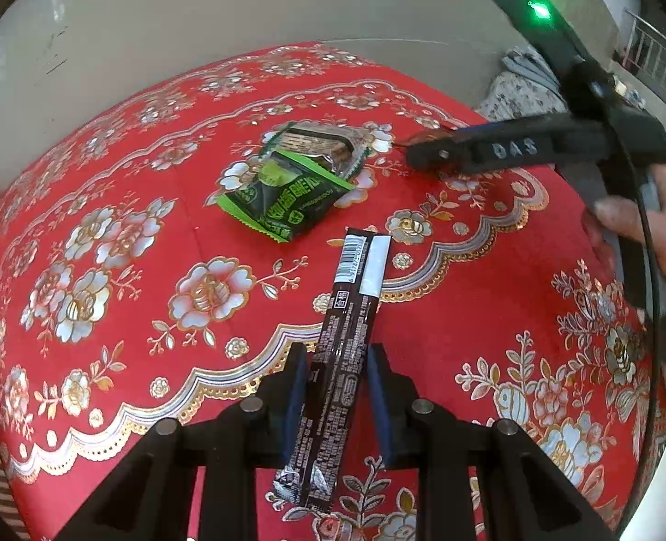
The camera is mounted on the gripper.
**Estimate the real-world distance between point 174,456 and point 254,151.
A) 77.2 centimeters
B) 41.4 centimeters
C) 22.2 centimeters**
C

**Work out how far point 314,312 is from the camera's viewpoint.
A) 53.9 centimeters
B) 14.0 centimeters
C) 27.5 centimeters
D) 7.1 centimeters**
B

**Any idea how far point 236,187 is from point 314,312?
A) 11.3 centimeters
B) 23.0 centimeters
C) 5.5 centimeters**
A

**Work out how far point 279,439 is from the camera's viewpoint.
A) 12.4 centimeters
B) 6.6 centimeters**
B

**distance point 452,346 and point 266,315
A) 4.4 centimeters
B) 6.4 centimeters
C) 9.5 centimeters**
C

